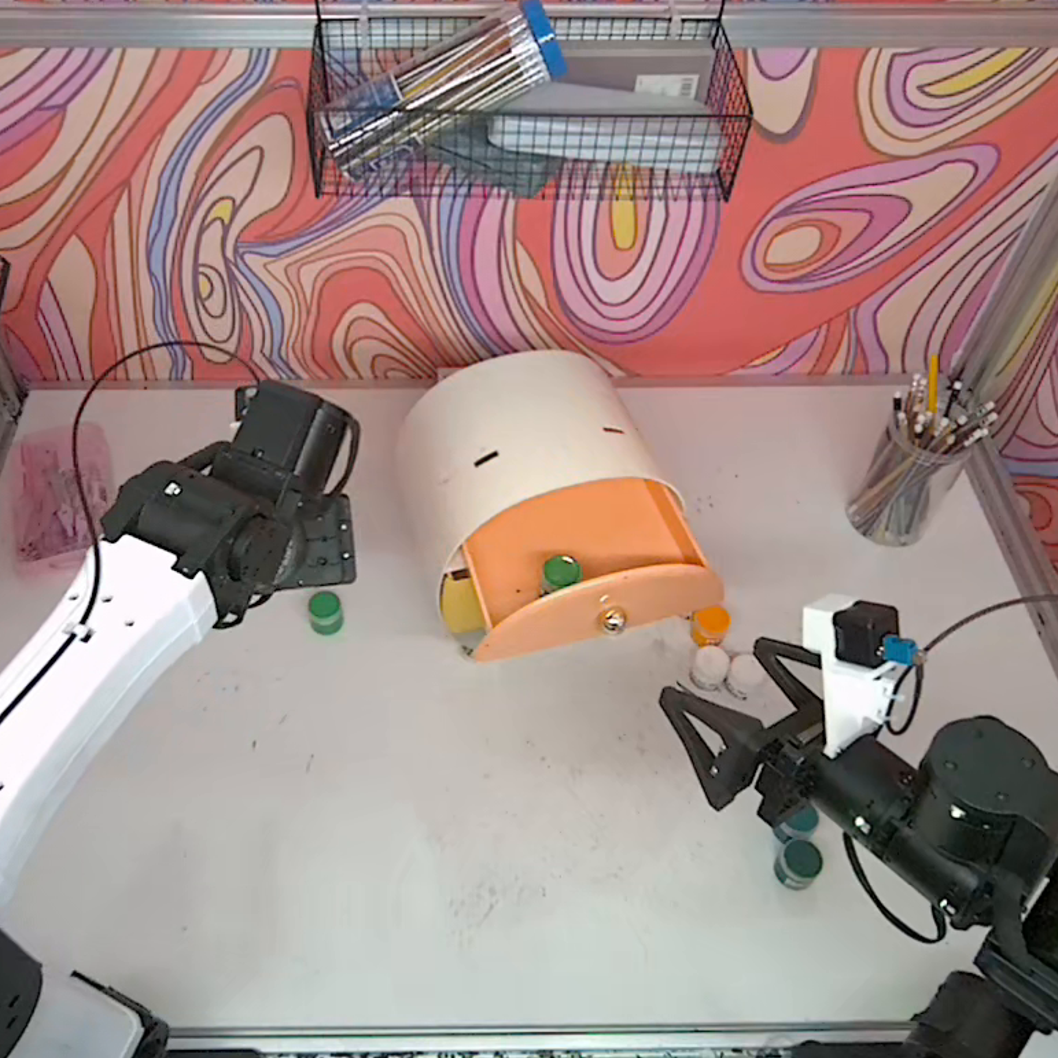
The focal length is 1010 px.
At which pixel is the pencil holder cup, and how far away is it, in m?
(933, 426), 0.965 m
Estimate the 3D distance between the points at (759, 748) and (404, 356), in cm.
74.8
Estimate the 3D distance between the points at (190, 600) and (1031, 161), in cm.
98.8
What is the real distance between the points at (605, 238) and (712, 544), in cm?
35.9
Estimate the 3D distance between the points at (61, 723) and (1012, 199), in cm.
108.2
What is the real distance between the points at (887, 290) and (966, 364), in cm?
16.5
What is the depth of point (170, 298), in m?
1.17
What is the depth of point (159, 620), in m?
0.49
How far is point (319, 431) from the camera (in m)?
0.62
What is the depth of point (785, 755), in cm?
60.1
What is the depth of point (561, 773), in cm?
91.7
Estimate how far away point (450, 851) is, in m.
0.87
